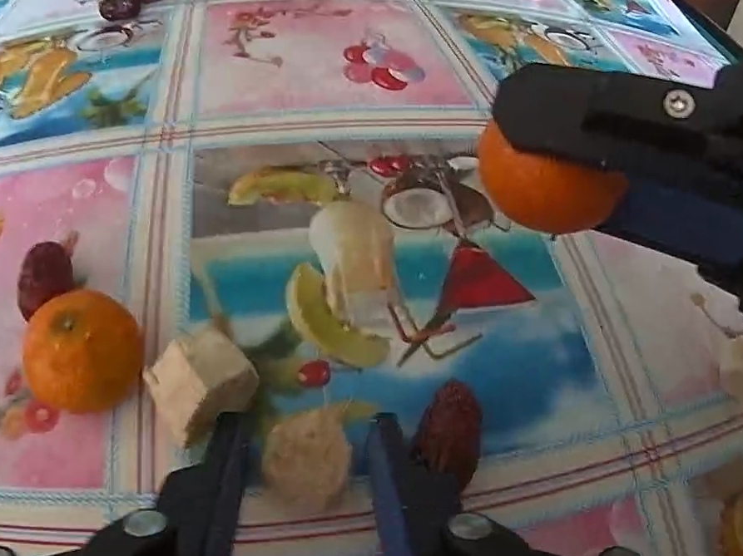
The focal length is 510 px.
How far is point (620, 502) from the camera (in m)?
0.111
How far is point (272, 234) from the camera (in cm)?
15.9
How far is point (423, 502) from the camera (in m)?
0.085
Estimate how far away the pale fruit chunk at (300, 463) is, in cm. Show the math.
Real size: about 2.0 cm
Edges: (264, 473), (351, 450)
Size in the image = sqrt((351 - 264)^2 + (473 - 450)^2) = 90 px
Depth = focal length * real size / size in the image = 510 * 2.0 / 90 = 11.3 cm
